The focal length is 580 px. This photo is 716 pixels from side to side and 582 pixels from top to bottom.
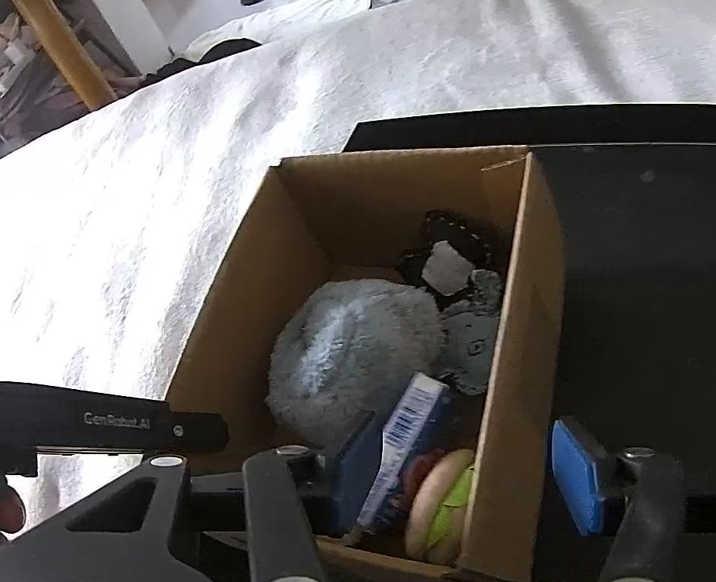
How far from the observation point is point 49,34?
3.401ft

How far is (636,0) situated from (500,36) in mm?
141

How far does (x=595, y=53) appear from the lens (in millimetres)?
434

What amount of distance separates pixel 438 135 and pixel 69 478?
38.5 centimetres

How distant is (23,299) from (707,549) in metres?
0.657

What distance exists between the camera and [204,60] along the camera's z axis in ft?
3.999

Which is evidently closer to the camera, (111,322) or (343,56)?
(111,322)

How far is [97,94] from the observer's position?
1.187 metres

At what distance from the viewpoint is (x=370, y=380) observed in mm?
252

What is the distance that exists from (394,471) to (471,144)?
26.3 centimetres

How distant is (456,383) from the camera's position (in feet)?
0.916

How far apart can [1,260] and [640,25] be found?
2.543 ft

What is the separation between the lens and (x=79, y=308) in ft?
1.670

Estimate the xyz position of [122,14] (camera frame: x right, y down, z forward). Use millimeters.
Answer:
(-802, -874, 1613)

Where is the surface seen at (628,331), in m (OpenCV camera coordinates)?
(0.145, 0.022, 0.286)

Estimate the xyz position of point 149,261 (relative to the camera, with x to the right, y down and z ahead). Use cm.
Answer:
(-18.9, -2.6, 49.8)

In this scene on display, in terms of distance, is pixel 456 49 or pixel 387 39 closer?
pixel 456 49

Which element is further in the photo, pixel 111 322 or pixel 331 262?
pixel 111 322

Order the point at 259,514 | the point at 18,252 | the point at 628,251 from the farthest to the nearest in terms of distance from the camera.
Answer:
the point at 18,252, the point at 628,251, the point at 259,514

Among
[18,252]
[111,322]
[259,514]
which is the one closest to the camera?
[259,514]

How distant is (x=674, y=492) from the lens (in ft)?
0.239

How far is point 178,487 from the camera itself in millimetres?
85

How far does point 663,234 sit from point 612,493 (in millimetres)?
273
